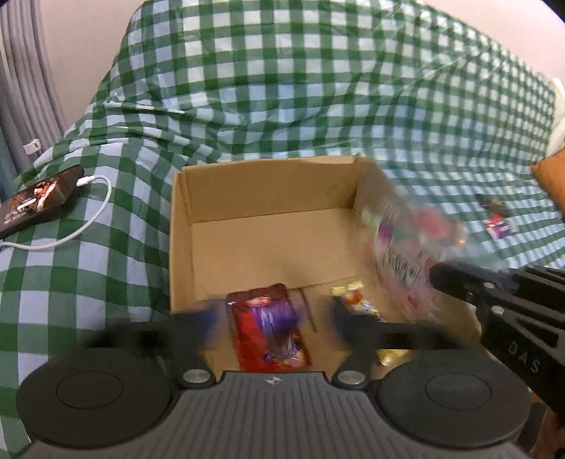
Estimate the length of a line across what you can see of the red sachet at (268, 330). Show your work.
Actual span ≈ 7.4 cm
Edges: (233, 338), (297, 325)
Apparent span = sqrt((297 - 233)^2 + (338 - 325)^2) = 65 px
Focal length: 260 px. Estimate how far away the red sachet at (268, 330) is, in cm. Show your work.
Distance from the camera = focal length * actual span / apparent span = 260 * 7.4 / 65 = 29.6 cm
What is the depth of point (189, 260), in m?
0.319
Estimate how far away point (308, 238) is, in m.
0.391
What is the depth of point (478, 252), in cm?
42.9
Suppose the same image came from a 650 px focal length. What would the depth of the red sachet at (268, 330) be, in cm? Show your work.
Distance from the camera = focal length * actual span / apparent span = 650 * 7.4 / 65 = 74.0 cm
